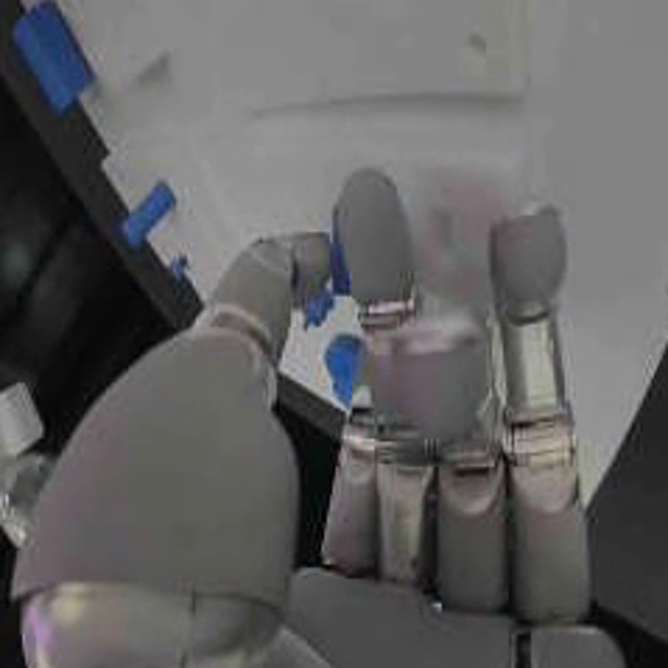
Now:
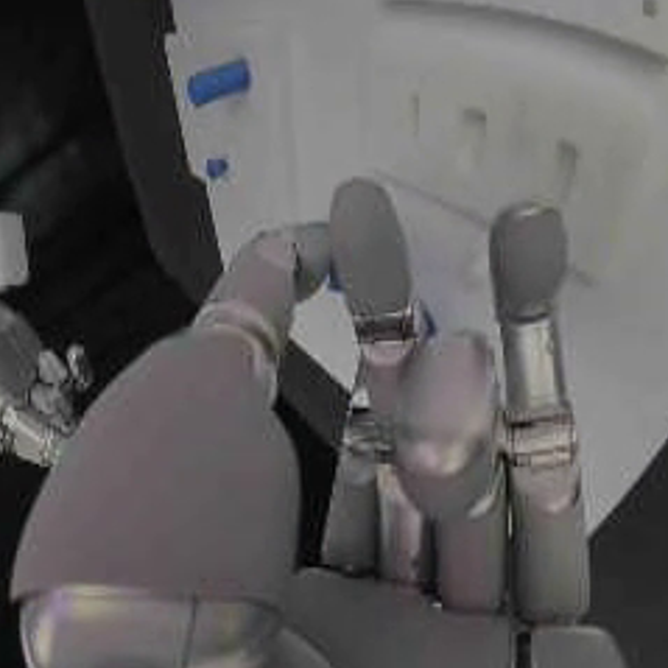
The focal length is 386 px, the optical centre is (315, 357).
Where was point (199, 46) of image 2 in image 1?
[130, 178]
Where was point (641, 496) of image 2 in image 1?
[621, 468]
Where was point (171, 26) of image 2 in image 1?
[107, 153]
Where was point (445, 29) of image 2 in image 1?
[305, 125]
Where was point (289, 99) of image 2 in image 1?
[212, 204]
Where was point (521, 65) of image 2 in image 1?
[378, 142]
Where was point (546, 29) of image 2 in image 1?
[389, 99]
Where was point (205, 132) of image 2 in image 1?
[162, 237]
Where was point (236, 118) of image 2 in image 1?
[179, 229]
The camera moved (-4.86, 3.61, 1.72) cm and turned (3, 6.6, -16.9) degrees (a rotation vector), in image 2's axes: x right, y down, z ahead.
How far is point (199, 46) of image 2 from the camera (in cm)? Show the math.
Same point in image 1: (130, 178)
Lens distortion: too large to triangulate
Estimated depth ≈ 22.7 cm
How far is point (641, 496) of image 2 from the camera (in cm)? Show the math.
Same point in image 1: (621, 468)
Lens distortion: too large to triangulate
Estimated depth ≈ 14.5 cm
